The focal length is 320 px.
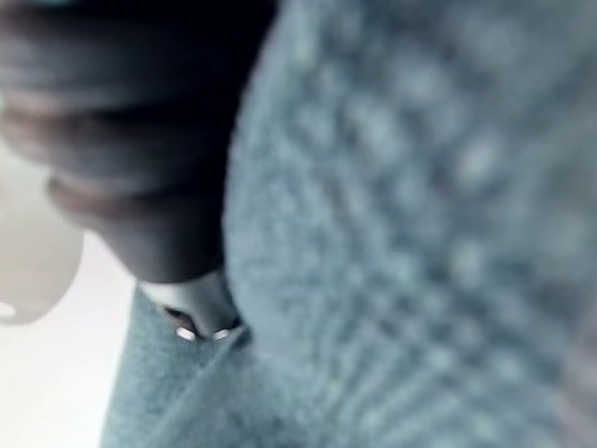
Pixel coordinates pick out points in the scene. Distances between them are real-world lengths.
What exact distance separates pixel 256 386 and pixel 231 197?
0.112 ft

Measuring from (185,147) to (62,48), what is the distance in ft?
0.063

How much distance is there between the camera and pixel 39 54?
4.3cm

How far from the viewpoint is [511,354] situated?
0.036m

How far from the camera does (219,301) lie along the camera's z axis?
6.9 cm

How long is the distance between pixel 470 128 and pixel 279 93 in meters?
0.025

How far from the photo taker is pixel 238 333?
6.4 centimetres

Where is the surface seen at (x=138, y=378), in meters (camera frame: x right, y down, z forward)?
(-0.038, 0.037, 0.073)

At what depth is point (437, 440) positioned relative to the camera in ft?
0.133

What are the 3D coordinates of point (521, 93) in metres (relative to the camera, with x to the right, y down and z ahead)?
(0.023, -0.014, 0.035)

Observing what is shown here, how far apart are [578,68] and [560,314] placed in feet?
0.081

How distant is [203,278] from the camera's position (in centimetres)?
6.6

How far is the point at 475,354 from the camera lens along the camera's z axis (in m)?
0.038

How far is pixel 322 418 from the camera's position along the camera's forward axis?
0.050 metres

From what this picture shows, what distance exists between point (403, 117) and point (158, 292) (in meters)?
0.058

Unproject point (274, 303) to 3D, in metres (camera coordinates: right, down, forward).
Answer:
(-0.004, 0.014, 0.055)

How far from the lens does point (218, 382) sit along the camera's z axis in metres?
0.059

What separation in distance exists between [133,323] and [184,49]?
0.212ft
